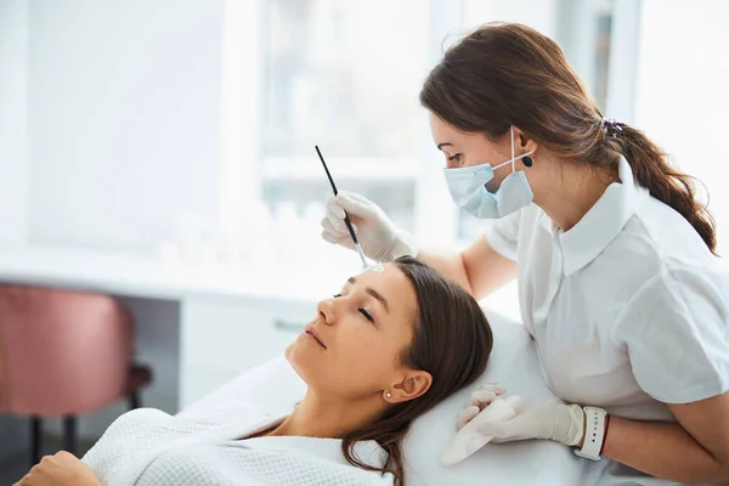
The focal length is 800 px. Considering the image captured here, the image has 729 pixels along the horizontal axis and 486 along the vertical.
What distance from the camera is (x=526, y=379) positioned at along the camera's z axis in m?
1.42

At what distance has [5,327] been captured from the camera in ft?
7.70

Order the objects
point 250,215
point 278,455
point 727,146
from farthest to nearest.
point 250,215
point 727,146
point 278,455

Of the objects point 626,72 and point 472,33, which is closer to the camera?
point 472,33

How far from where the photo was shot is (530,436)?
4.20ft

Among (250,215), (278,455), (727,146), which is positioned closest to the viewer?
(278,455)

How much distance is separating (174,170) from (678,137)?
167cm

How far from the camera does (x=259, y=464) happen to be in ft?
4.03

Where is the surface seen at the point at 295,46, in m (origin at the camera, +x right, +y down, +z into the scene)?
(-0.26, -0.74, 3.04)

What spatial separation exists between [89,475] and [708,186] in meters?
1.76

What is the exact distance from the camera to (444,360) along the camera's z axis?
137 cm

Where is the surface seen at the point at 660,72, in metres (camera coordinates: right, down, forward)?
(0.84, -0.48, 2.27)

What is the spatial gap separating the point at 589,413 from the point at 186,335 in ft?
4.56

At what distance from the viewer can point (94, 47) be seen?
115 inches

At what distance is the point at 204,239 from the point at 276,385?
3.99 feet

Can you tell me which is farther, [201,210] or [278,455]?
[201,210]

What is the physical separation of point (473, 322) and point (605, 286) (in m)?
0.24

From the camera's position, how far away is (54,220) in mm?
3002

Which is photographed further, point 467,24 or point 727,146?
point 467,24

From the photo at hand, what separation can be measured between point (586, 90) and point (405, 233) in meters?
0.49

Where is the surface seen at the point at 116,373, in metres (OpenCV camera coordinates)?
(-0.76, 0.40, 2.47)

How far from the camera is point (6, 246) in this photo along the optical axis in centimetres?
283

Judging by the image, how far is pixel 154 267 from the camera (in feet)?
8.59
